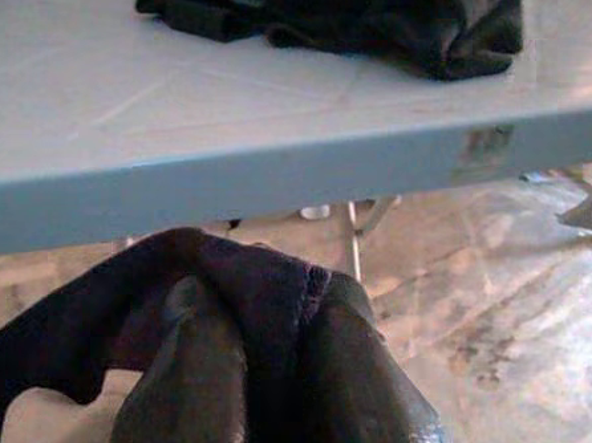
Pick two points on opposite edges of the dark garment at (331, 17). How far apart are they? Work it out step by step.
True size ≈ 25.9 cm
Opposite edges: (161, 17), (520, 17)
Size in the image = 520 − 161 = 359 px
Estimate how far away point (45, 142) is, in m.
0.27
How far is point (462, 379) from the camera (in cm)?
109.4
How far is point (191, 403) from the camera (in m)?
0.06
